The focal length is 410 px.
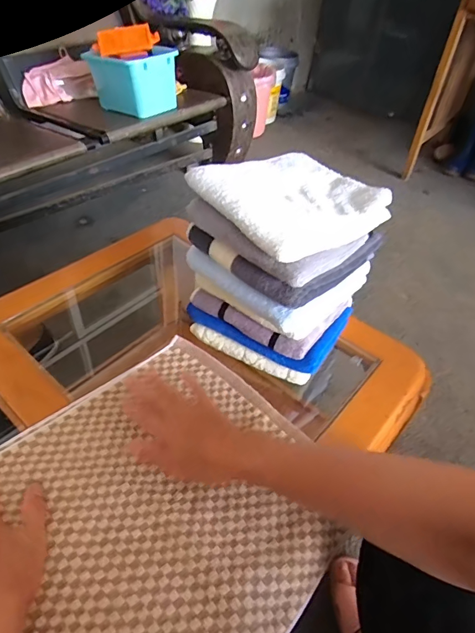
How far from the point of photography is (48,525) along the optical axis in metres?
0.410

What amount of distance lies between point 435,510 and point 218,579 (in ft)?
0.672

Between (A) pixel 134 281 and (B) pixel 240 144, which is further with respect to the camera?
(B) pixel 240 144

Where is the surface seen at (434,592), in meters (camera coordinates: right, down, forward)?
(0.178, 0.249, 0.373)

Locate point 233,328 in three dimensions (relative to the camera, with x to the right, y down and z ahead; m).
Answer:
(-0.005, 0.017, 0.563)

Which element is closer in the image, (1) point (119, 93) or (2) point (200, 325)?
(2) point (200, 325)

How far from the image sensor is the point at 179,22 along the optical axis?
5.188 feet

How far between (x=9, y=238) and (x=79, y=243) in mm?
217

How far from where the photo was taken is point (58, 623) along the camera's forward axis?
354mm

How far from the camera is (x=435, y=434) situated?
37.67 inches

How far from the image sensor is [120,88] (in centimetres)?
127.0

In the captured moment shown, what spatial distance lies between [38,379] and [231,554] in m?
0.331

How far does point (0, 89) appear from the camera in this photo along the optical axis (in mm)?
1388

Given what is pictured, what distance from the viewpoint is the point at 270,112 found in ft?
7.737

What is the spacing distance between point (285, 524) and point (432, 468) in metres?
0.170

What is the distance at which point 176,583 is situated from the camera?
384 mm

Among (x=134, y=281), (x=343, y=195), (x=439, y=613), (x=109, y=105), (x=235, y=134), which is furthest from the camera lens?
(x=235, y=134)

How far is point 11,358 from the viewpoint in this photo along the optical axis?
57.2cm

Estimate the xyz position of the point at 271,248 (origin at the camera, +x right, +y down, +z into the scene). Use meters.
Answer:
(0.033, -0.066, 0.405)

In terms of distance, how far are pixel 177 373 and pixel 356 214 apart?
30.2cm

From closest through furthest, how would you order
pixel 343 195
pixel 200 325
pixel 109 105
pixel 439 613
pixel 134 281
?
pixel 439 613
pixel 343 195
pixel 200 325
pixel 134 281
pixel 109 105

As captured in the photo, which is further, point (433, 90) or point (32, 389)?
point (433, 90)

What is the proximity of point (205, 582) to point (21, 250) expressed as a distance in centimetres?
123.1
